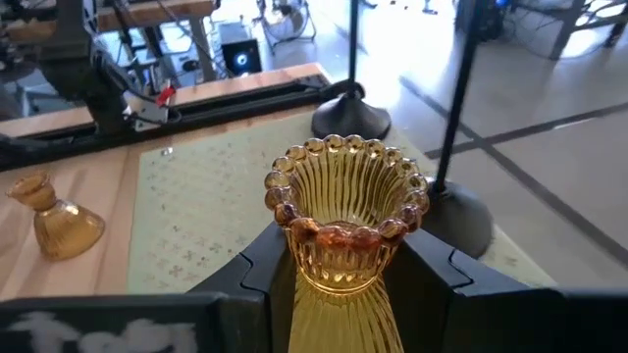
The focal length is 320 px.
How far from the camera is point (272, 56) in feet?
10.161

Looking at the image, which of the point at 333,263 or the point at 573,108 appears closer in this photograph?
the point at 333,263

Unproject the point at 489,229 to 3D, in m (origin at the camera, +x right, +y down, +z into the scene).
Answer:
(0.100, 0.031, 0.180)

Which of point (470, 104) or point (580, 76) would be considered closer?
point (470, 104)

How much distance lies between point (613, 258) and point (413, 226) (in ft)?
5.513

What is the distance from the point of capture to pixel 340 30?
3.557 metres

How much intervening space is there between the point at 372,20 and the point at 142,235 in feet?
13.849

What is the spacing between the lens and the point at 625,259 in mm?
1241

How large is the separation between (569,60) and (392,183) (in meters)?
3.443

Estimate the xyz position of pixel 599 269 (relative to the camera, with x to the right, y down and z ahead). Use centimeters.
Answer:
(110.2, 36.2, 121.6)

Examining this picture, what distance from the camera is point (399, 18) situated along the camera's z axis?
12.535 feet

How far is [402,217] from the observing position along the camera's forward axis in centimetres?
7.2

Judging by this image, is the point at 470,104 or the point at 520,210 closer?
the point at 520,210

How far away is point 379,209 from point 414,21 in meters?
4.181

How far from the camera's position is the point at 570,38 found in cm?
268.8

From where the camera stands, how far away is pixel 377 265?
0.079 m

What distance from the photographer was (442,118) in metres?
2.112
